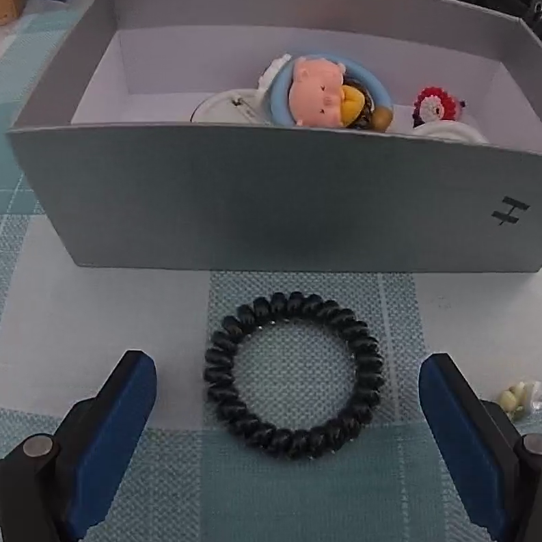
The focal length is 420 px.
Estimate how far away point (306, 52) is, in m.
0.168
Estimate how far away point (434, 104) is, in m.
0.173
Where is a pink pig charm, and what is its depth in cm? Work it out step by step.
Pixel: (318, 78)
Edges: (288, 91), (342, 93)
Apparent size = sqrt((342 - 288)^2 + (93 - 91)^2) = 54 px
Physical size ≈ 1.9 cm
Distance = focal length * physical size / apparent size = 420 * 1.9 / 54 = 14.8 cm
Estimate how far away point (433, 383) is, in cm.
9.7
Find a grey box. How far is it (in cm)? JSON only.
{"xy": [132, 184], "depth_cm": 10.0}
